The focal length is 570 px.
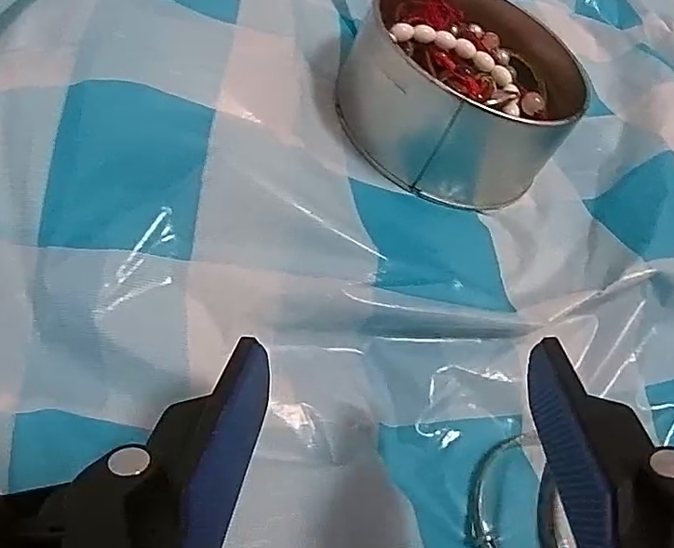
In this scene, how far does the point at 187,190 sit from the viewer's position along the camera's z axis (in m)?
0.17

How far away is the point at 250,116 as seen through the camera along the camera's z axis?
0.18 metres

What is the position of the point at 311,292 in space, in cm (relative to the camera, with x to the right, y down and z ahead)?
(-0.8, 0.6, 17.2)

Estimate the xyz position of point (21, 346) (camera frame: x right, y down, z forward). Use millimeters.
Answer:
(-92, 23, 150)

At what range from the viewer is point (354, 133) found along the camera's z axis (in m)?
0.22

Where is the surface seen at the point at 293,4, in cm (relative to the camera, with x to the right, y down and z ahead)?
(-2.2, -12.2, 24.1)

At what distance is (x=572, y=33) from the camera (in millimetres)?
324

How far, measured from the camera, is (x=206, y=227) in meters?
0.17

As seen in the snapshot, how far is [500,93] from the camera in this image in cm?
22.0

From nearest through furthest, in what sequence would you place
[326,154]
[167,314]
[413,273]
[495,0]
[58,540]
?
[58,540] < [167,314] < [413,273] < [326,154] < [495,0]

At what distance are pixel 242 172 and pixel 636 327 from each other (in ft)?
0.51

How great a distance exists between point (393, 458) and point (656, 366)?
11.6 cm

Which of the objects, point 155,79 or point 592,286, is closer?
point 155,79

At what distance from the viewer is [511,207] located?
228 mm

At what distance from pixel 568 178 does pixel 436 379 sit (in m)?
0.12

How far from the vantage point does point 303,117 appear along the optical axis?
207 millimetres

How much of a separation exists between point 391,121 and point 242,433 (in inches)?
5.24

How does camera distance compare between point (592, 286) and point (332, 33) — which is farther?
point (332, 33)

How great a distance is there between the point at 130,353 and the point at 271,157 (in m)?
0.07

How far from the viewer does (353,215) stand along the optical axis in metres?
0.19

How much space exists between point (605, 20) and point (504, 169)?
0.24 metres

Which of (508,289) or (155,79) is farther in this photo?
(508,289)

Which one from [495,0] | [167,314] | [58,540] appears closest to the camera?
[58,540]
